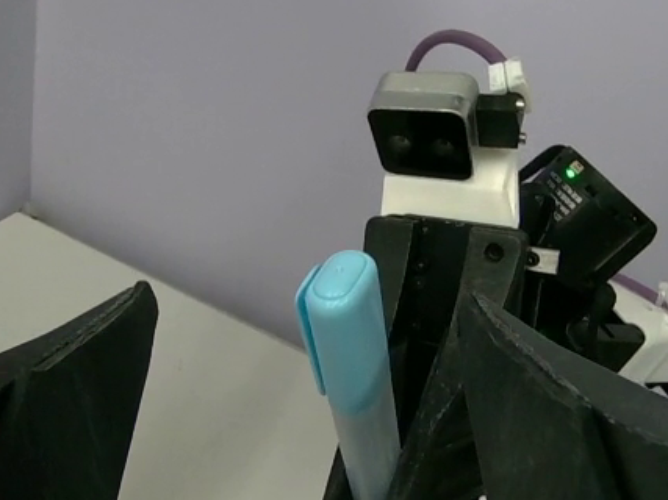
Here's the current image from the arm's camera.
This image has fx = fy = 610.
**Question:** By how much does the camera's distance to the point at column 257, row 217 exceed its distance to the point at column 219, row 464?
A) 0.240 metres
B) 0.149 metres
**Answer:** B)

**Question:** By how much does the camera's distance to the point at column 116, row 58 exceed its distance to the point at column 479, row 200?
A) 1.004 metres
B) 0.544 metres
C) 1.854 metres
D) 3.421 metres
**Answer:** B)

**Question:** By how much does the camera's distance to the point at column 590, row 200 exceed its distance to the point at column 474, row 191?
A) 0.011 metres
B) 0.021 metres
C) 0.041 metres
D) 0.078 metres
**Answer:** C)

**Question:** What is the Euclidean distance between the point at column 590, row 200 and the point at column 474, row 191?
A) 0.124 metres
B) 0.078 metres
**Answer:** B)

